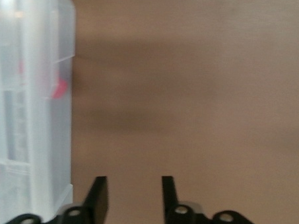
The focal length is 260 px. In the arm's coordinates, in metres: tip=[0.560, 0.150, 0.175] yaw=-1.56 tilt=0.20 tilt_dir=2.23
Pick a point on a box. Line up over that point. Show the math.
Box: pixel (4, 69)
Spot straight below the gripper: (161, 113)
Gap right in the picture ~ -0.121 m
Gap up in the picture ~ 0.070 m
Picture right, in the arm's axes = (cos(yaw), sin(yaw)) = (cos(-1.56), sin(-1.56)) = (0.011, -1.000)
Picture up, in the arm's axes = (-sin(yaw), cos(yaw)) = (1.000, 0.011)
Move = gap right * picture right + gap up * picture up = -0.121 * (0.011, -1.000) + 0.070 * (1.000, 0.011) = (0.069, 0.122) m
Goal = tip + move = (0.560, 0.150) + (0.069, 0.122) = (0.629, 0.272) m
Distance to move = sqrt(0.069**2 + 0.122**2) = 0.140 m
Already lined up (within 0.02 m)? 0.140 >= 0.02, so no
